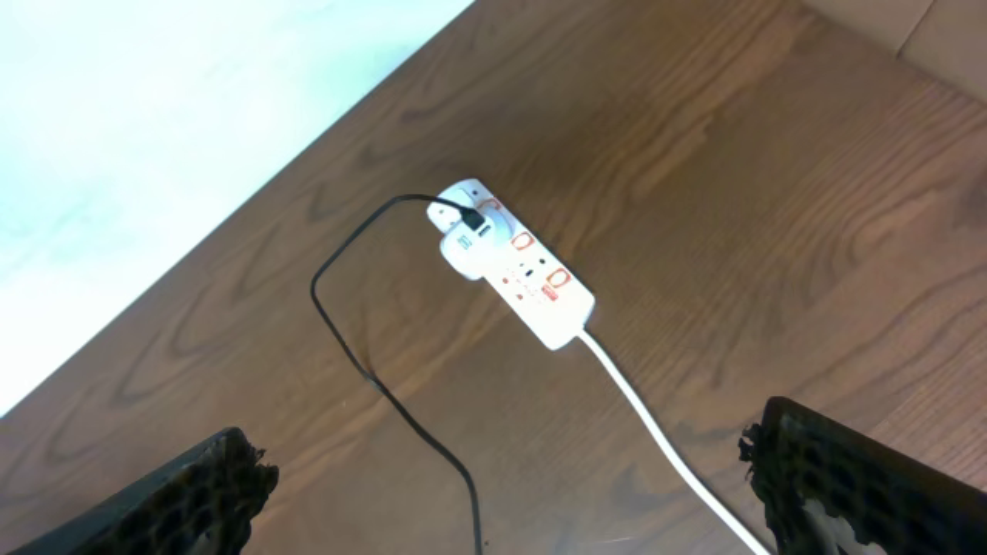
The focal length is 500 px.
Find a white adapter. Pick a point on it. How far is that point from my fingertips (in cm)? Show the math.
Where the fingertips would meet: at (487, 458), depth ≈ 9.5 cm
White adapter: at (501, 255), depth ≈ 49.7 cm
Forward = object depth − fingertip depth = 49.7 − 9.5 = 40.2 cm
Right of the fingertips ≈ 1.3 cm
Down from the fingertips ≈ -5.5 cm
Straight-line distance = √(forward² + right² + down²) = √(40.2² + 1.3² + (-5.5)²) = 40.6 cm
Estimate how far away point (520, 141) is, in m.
0.57
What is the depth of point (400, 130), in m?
0.62
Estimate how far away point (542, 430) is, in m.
0.47
